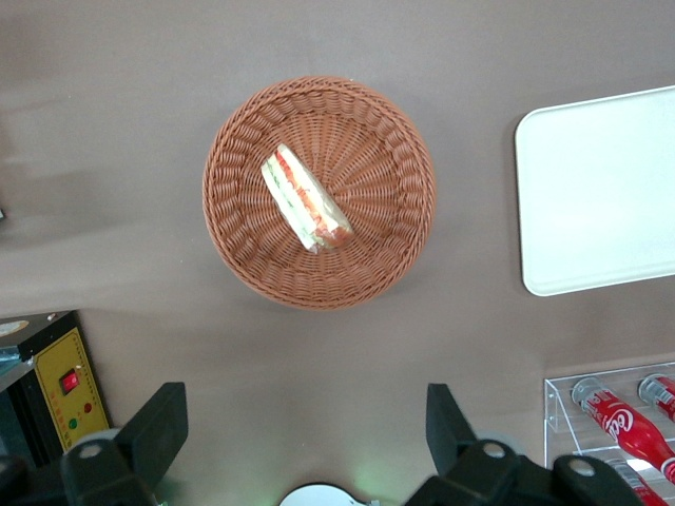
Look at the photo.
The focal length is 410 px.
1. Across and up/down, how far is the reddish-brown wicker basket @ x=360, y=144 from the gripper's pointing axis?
It's 4.0cm to the right and 13.7cm up.
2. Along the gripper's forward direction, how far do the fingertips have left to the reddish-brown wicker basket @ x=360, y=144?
About 40.3cm along the axis.
